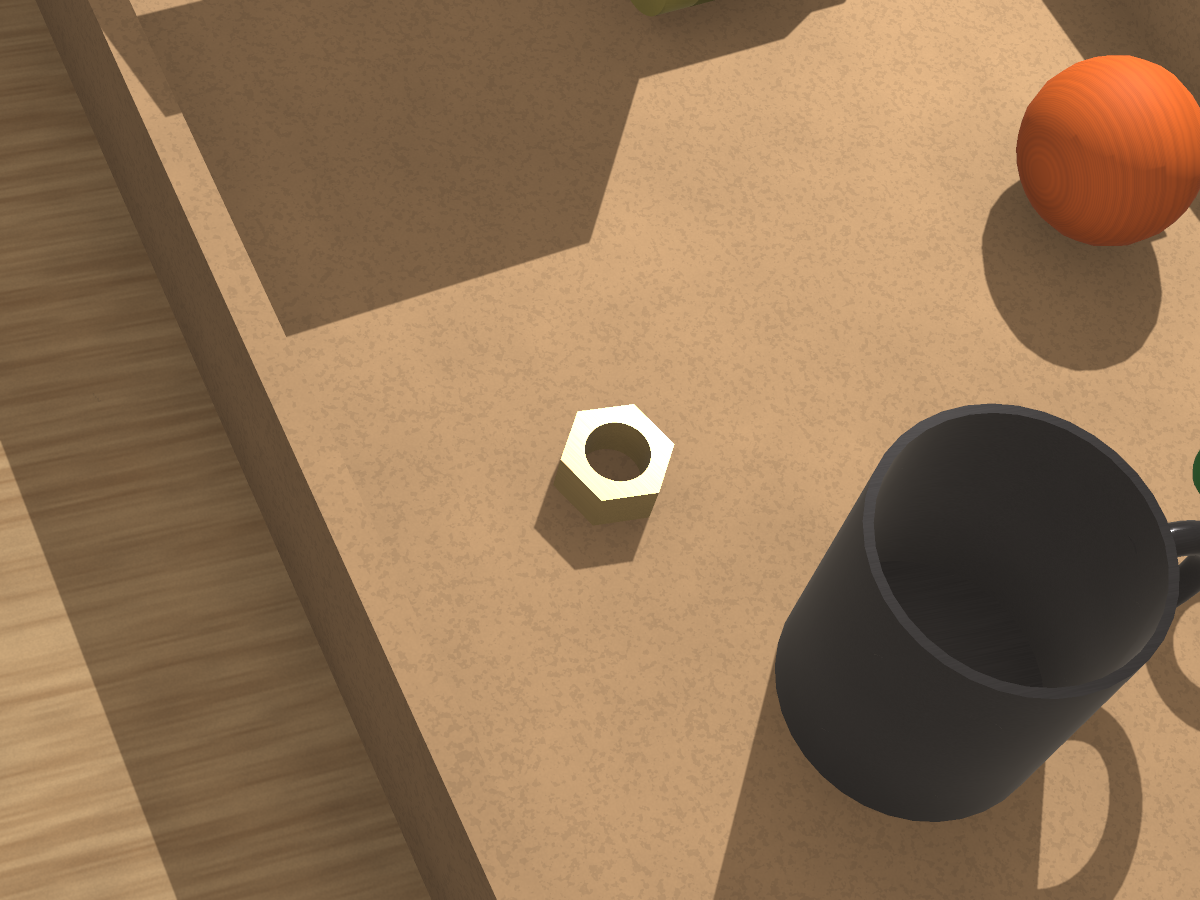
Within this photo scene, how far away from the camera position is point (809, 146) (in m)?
0.70

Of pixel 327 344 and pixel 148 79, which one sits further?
pixel 327 344

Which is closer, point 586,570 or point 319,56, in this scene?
point 586,570

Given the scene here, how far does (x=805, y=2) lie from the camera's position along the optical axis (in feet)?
2.40

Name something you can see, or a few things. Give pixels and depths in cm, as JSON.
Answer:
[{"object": "mug", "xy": [996, 591], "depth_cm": 61.0}]

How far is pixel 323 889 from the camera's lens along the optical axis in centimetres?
54.2

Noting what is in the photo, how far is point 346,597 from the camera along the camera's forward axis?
52.0 cm

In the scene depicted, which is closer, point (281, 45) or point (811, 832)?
point (811, 832)

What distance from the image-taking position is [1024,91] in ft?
2.39

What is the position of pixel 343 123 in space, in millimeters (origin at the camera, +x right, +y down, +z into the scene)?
(-89, -113, 670)

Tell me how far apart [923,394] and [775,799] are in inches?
6.17

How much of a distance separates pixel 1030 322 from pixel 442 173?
0.21 m

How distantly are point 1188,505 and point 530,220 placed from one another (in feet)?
0.79

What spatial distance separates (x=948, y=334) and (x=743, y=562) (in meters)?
0.12

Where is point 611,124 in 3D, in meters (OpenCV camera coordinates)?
(0.004, -0.116, 0.688)

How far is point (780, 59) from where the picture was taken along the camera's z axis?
716mm

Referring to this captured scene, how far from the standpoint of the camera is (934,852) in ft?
1.88

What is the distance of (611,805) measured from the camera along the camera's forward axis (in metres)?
0.56
